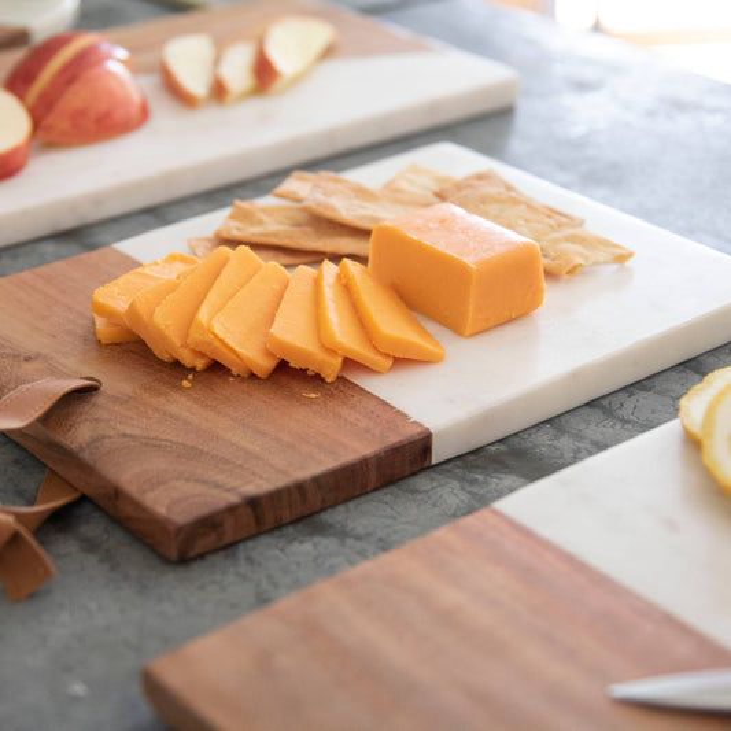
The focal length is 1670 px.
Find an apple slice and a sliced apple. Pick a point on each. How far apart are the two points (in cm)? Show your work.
Apple slice: pixel (58, 67), depth ~ 89.2 cm
Sliced apple: pixel (96, 107), depth ~ 89.9 cm
Gap across the image ~ 2.8 cm
Depth gap = 89.9 - 89.2 = 0.7 cm
Straight-line distance = sqrt(gap across the image**2 + depth gap**2) = sqrt(2.8**2 + 0.7**2) = 2.9 cm
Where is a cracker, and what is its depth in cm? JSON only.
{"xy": [291, 229], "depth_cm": 79.0}
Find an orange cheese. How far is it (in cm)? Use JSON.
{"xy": [458, 268], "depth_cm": 71.3}
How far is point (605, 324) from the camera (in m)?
0.734
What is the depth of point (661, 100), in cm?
100.3
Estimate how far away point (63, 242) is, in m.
0.850
